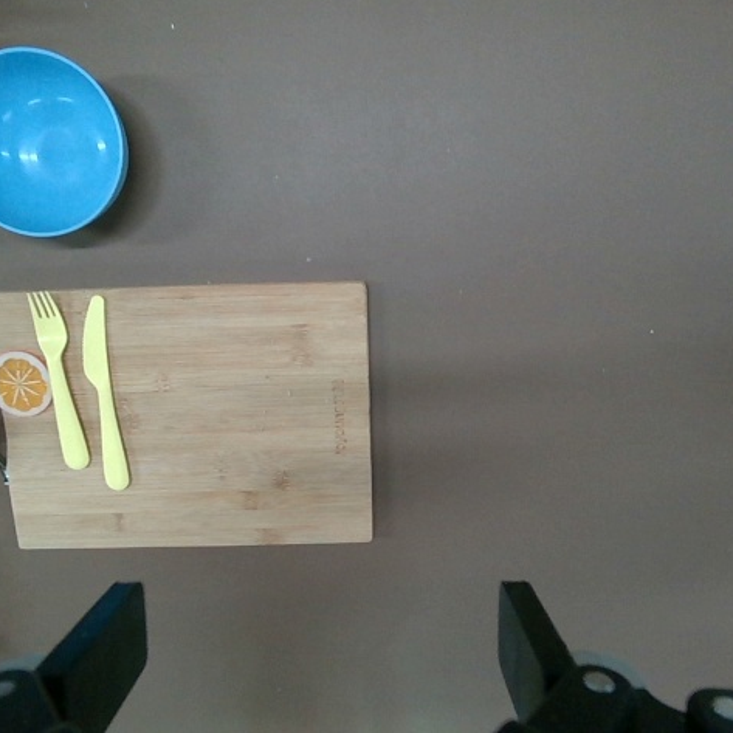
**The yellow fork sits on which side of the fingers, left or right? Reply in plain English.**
Hmm, left.

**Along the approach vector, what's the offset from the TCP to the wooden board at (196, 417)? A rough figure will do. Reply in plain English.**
37 cm ahead.

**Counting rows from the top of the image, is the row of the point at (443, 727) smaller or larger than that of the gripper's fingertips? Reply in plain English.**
The row number is larger for the point at (443, 727).

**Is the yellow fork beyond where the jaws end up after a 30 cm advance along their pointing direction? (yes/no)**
Yes.

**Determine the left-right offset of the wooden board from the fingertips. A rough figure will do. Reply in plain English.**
It's 14 cm left.

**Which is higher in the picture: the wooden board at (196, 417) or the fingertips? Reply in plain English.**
In the picture, the wooden board at (196, 417) appears higher than the fingertips.

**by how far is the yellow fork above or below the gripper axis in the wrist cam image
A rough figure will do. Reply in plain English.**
Go 2 cm up.

